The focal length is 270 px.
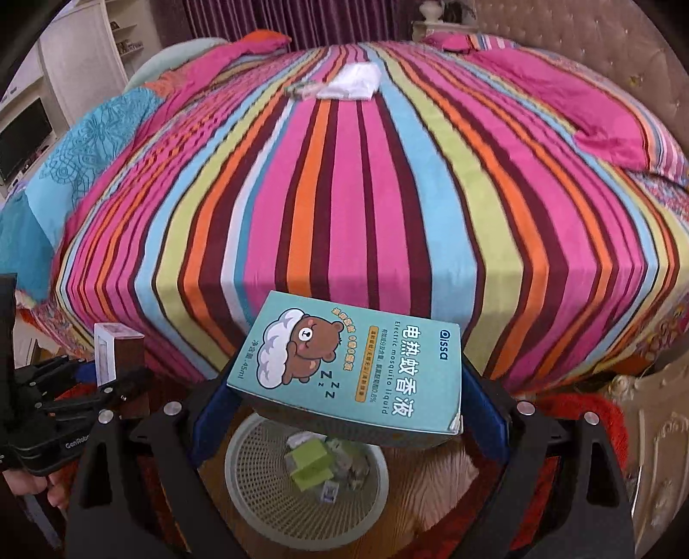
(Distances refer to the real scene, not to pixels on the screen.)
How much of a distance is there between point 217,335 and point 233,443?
0.795 ft

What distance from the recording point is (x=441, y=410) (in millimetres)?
82

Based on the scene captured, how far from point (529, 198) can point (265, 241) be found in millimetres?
221

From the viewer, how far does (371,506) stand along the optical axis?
0.273 metres

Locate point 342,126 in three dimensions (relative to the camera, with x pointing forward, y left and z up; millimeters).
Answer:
(277, 9, 186)

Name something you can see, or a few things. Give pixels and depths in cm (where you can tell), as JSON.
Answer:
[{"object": "waste basket", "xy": [258, 503]}, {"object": "small green-and-white box", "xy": [299, 89], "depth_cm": 35.0}, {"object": "teal mosquito-liquid box", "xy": [357, 369], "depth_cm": 9.2}, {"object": "white packet", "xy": [355, 81], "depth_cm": 31.4}, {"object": "tufted headboard", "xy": [572, 38]}]

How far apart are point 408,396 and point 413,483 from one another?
0.543 metres

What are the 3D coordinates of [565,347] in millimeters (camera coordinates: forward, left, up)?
(206, -229, -70)

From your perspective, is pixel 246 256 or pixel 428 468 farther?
pixel 428 468

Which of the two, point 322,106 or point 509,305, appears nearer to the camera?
point 509,305

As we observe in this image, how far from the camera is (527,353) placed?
21.0cm

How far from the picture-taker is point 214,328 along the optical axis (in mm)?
210

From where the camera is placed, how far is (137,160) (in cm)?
39.1

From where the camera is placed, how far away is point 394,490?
432 mm

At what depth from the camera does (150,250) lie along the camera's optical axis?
212 millimetres

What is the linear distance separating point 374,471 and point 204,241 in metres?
0.357

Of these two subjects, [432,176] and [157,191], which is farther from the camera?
[157,191]

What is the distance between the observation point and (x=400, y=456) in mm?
476
